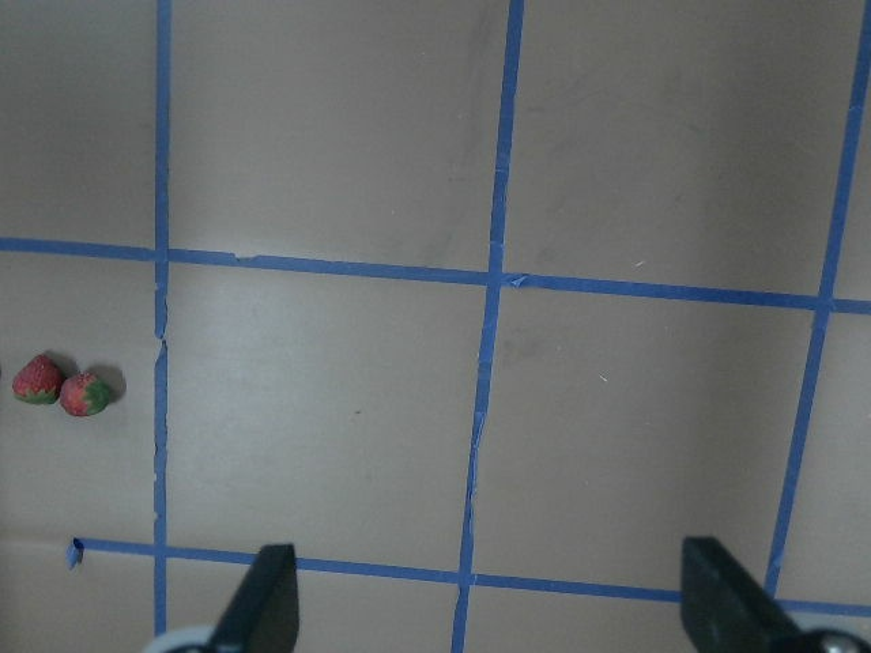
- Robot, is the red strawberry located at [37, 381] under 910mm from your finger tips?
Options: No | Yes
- Yes
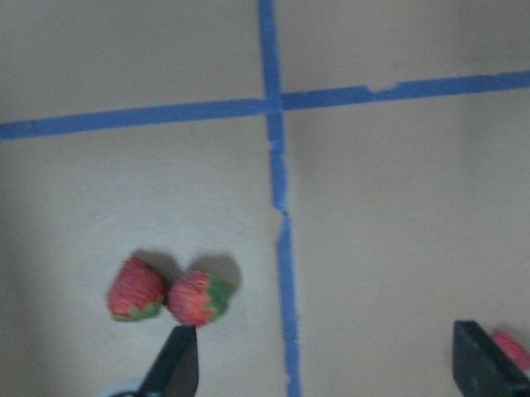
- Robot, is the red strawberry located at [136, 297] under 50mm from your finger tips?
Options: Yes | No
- No
